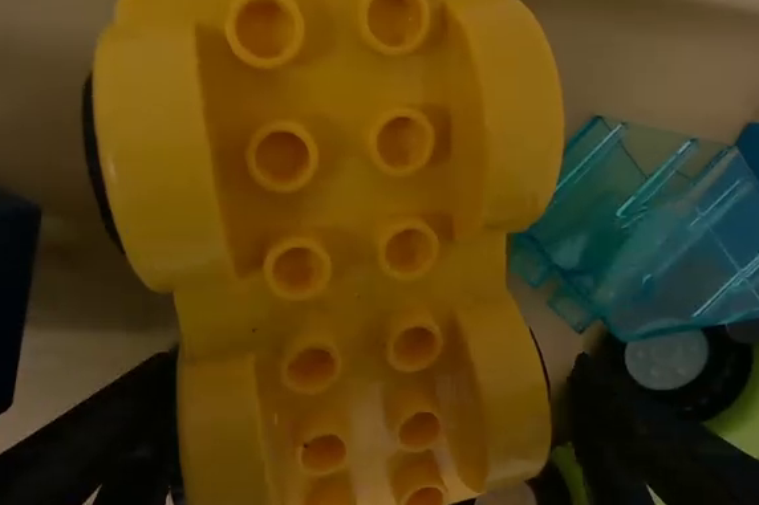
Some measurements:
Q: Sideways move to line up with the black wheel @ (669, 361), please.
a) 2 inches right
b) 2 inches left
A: a
